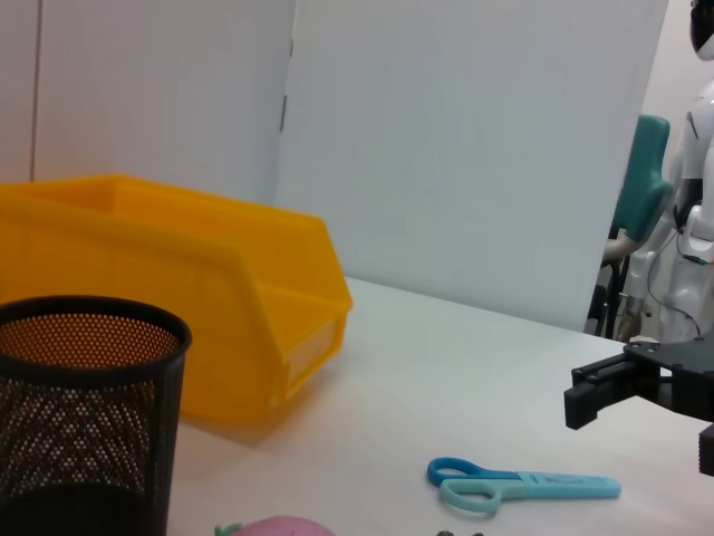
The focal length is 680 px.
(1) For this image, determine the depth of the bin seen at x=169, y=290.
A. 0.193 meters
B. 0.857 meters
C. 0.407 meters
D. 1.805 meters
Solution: C. 0.407 meters
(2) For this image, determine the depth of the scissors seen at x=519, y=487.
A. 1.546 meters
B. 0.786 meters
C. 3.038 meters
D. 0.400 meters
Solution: D. 0.400 meters
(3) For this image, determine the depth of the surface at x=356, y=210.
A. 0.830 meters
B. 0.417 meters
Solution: A. 0.830 meters
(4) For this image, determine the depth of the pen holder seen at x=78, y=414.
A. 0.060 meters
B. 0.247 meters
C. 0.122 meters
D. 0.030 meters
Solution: B. 0.247 meters
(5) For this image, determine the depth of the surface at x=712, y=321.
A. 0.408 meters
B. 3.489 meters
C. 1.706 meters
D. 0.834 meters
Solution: C. 1.706 meters
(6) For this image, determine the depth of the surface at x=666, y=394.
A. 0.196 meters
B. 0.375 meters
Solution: B. 0.375 meters
